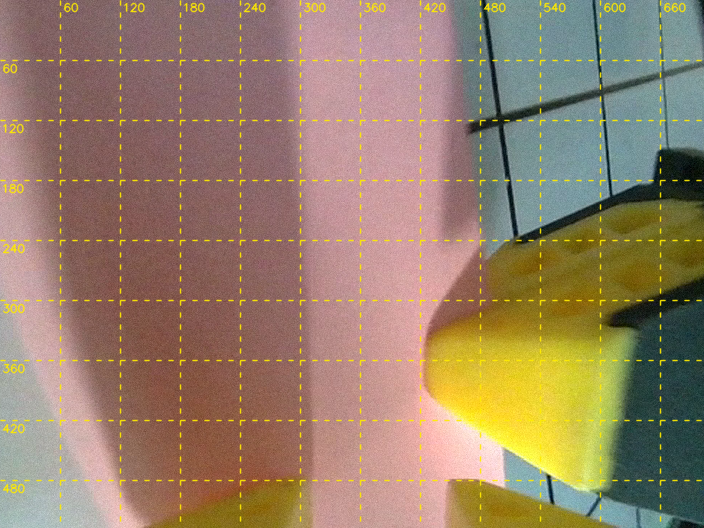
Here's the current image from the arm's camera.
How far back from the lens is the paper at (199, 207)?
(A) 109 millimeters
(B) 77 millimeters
(A)
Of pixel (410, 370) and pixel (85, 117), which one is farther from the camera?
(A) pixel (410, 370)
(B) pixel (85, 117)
(A)
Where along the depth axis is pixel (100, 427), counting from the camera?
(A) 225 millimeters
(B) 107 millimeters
(B)
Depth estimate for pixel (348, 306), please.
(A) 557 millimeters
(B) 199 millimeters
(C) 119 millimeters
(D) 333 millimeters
(C)
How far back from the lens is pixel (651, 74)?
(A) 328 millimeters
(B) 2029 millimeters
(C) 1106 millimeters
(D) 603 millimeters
(A)
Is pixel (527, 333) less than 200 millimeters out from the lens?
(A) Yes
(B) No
(A)
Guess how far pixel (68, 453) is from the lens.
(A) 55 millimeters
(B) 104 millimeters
(B)
